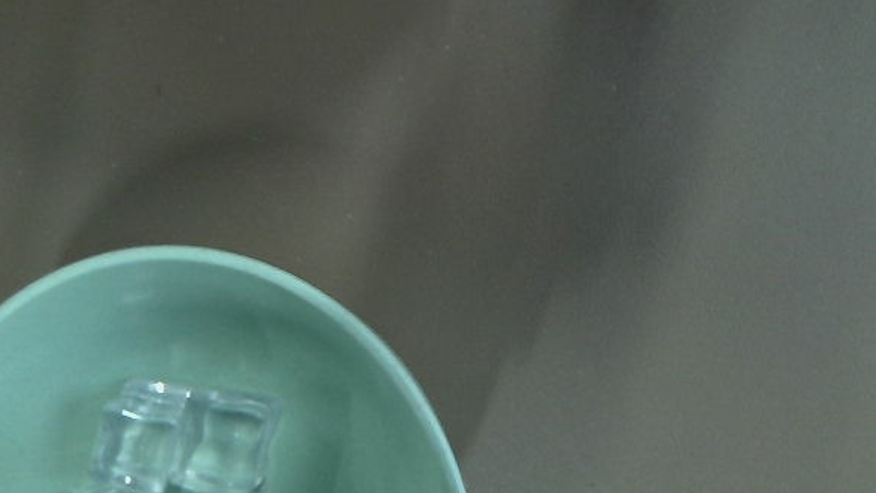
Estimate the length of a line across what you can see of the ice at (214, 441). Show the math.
Physical span ≈ 2.2 cm
Edges: (182, 435), (266, 452)
Span in the image = sqrt((266 - 182)^2 + (452 - 435)^2) = 86 px
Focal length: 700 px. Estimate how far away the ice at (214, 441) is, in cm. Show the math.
Depth = focal length * physical span / span in the image = 700 * 2.2 / 86 = 17.9 cm
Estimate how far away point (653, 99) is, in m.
0.197
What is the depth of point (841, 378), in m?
0.195
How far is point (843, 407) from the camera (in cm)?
19.5
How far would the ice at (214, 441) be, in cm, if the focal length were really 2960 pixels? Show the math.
Depth = focal length * physical span / span in the image = 2960 * 2.2 / 86 = 75.7 cm
